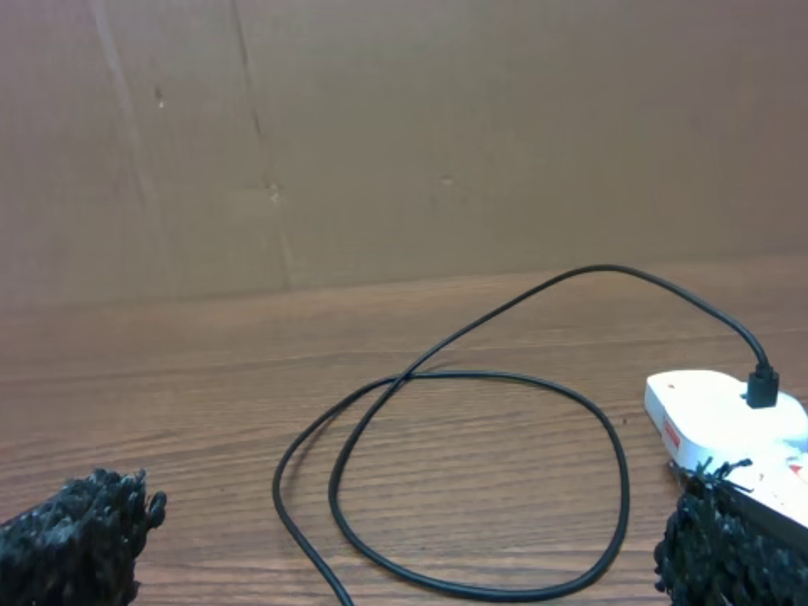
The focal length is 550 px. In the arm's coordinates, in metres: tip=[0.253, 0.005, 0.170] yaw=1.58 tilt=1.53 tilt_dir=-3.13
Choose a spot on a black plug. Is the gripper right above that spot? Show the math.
Black plug: pixel (761, 396)
Going straight down, the gripper lands: below the image
Offset right in the image ~ 0.176 m
Offset up in the image ~ 0.169 m
Image right, in the arm's axes = (cos(yaw), sin(yaw)) = (cos(1.58), sin(1.58)) = (-0.009, 1.000)
Image up, in the arm's axes = (-sin(yaw), cos(yaw)) = (-1.000, -0.009)
Move = offset right * image right + offset up * image up = 0.176 * (-0.009, 1.000) + 0.169 * (-1.000, -0.009) = (-0.171, 0.174) m
Target = tip + move = (0.253, 0.005) + (-0.171, 0.174) = (0.082, 0.179) m
Distance to move = sqrt((-0.171)**2 + 0.174**2) = 0.244 m
Lined up (within 0.02 m)? 0.244 >= 0.02, so no
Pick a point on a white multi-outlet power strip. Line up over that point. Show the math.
White multi-outlet power strip: pixel (716, 431)
Going straight down, the gripper lands: below the image
Offset right in the image ~ 0.148 m
Offset up in the image ~ 0.159 m
Image right, in the arm's axes = (cos(yaw), sin(yaw)) = (cos(1.58), sin(1.58)) = (-0.009, 1.000)
Image up, in the arm's axes = (-sin(yaw), cos(yaw)) = (-1.000, -0.009)
Move = offset right * image right + offset up * image up = 0.148 * (-0.009, 1.000) + 0.159 * (-1.000, -0.009) = (-0.160, 0.147) m
Target = tip + move = (0.253, 0.005) + (-0.160, 0.147) = (0.093, 0.152) m
Distance to move = sqrt((-0.160)**2 + 0.147**2) = 0.217 m
Lined up already (within 0.02 m)? 0.217 >= 0.02, so no
